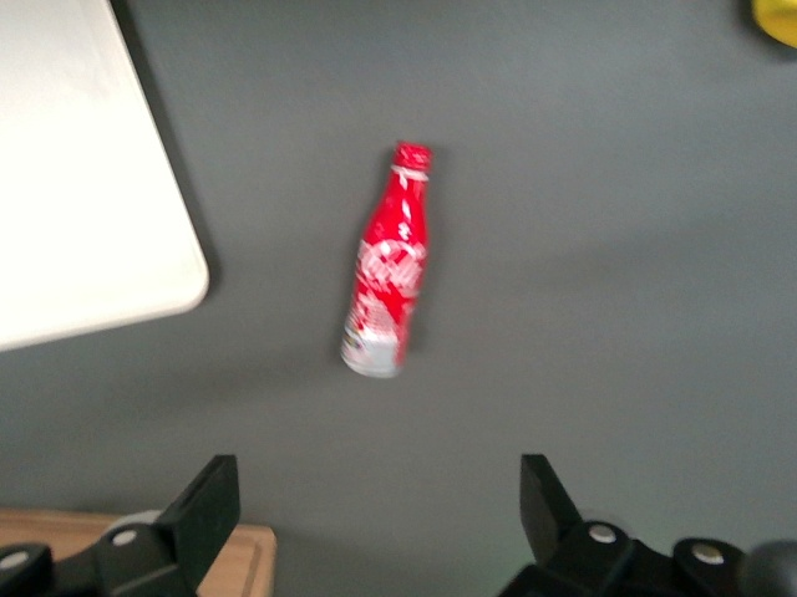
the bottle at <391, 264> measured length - 188 millimeters
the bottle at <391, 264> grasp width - 52 millimeters
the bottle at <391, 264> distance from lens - 363 millimeters
